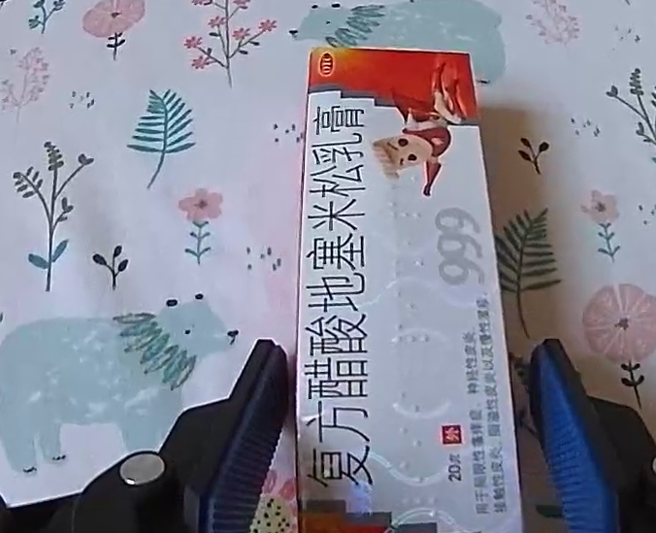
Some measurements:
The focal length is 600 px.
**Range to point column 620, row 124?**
0.159 metres

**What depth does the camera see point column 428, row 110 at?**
0.132 metres

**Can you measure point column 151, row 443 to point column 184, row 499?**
0.052 metres

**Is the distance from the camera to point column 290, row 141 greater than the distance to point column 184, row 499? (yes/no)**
yes

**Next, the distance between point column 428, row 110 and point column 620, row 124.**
0.069 metres

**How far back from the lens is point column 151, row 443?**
0.128 metres

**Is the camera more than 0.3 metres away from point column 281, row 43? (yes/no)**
no

